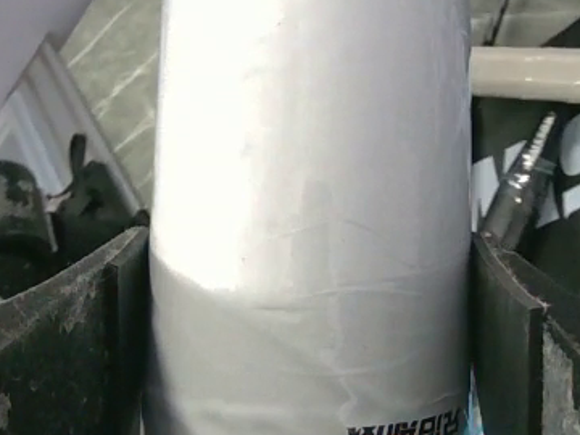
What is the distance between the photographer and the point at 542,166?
338mm

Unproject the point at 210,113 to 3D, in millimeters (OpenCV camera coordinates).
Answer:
(-13, -18, 120)

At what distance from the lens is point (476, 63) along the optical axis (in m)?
0.35

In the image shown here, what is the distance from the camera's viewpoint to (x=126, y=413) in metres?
0.12

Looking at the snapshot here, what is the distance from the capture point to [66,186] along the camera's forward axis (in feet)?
2.14

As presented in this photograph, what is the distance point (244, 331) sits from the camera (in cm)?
11.7

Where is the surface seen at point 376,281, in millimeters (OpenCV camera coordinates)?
(14, 10, 115)

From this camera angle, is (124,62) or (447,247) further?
(124,62)

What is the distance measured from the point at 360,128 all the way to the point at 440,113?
0.68 inches

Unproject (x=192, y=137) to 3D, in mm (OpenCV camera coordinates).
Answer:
(-17, -14, 122)

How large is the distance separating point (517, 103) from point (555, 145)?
0.04 meters

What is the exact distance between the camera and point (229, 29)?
4.66 inches

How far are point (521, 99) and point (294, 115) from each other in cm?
26.1

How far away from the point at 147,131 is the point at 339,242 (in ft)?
1.66

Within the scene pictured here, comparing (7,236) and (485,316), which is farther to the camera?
(7,236)

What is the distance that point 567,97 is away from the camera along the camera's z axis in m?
0.32

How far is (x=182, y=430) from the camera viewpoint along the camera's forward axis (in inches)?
4.84

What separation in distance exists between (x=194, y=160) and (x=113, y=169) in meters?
0.51

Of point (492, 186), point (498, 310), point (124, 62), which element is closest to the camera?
point (498, 310)

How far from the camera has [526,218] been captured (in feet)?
1.12

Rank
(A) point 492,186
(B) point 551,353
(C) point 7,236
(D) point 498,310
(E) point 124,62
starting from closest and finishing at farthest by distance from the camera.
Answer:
(B) point 551,353
(D) point 498,310
(A) point 492,186
(C) point 7,236
(E) point 124,62

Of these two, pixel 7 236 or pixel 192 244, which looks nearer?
pixel 192 244

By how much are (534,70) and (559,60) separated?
0.044ft
